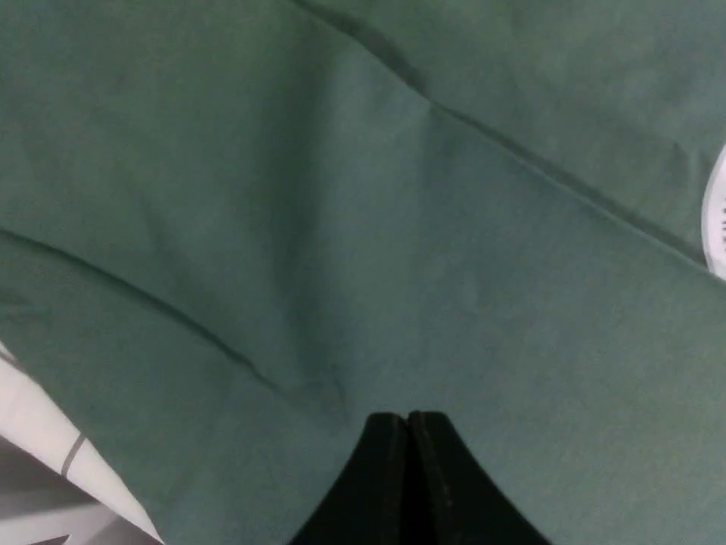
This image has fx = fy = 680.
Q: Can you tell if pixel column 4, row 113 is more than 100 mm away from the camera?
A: yes
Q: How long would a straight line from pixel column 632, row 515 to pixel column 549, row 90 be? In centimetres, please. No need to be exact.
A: 14 cm
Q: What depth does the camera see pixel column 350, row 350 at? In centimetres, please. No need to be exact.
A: 22 cm
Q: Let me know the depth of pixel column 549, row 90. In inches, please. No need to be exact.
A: 8 in
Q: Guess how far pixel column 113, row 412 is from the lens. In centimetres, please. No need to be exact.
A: 25 cm
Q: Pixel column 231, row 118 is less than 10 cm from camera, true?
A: no
